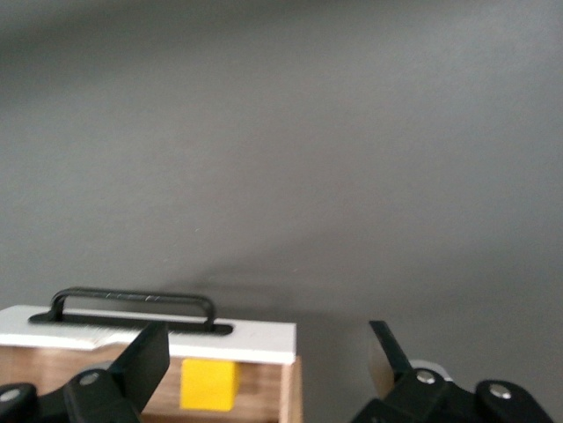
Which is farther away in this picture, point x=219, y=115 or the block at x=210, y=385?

Point x=219, y=115

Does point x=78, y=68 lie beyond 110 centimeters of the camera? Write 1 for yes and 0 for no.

0

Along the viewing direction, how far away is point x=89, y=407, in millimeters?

91 millimeters

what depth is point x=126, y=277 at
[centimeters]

49 centimeters

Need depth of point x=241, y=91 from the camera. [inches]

19 inches

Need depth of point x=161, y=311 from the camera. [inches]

19 inches

